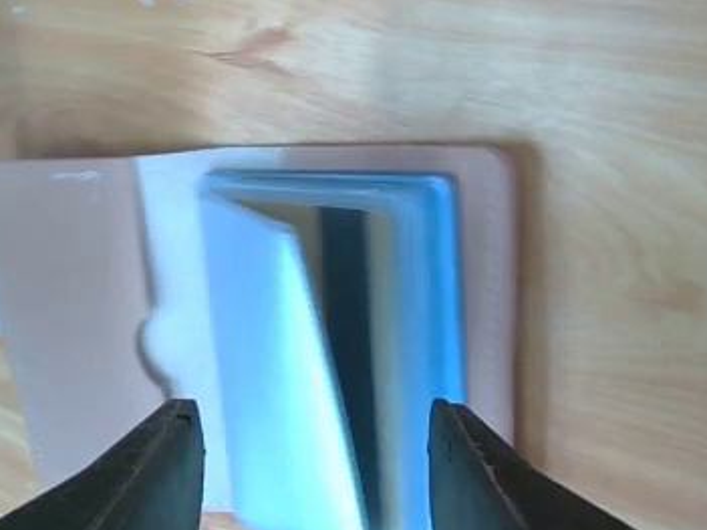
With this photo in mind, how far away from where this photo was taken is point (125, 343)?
0.793 ft

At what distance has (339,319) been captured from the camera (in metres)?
0.20

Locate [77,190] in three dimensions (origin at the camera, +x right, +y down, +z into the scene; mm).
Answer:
(-75, -20, 231)

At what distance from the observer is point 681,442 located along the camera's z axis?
18.1cm

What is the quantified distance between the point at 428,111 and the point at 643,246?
0.175 feet

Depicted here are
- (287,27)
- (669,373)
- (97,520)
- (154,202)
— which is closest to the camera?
(97,520)

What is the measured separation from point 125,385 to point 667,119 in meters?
0.16

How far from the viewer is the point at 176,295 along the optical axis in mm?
231

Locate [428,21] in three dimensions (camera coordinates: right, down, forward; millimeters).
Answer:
(15, -51, 186)

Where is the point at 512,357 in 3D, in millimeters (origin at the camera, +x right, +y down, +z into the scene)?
(35, 21, 195)

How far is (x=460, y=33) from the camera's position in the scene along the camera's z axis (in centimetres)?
18.3

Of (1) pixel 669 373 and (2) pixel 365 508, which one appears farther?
(2) pixel 365 508

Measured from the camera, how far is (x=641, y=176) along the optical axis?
0.17 meters

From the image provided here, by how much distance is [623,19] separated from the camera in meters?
0.17

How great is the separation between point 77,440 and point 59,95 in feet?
0.34

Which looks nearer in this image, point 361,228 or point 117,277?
point 361,228

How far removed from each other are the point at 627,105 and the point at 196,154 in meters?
0.11

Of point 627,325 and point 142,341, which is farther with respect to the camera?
point 142,341

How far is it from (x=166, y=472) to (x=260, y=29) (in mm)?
125

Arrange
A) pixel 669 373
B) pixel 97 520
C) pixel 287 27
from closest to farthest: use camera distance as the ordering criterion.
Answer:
pixel 97 520 → pixel 669 373 → pixel 287 27

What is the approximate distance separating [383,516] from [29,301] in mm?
121

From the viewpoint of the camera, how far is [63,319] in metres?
0.25

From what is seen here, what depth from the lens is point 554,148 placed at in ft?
0.59
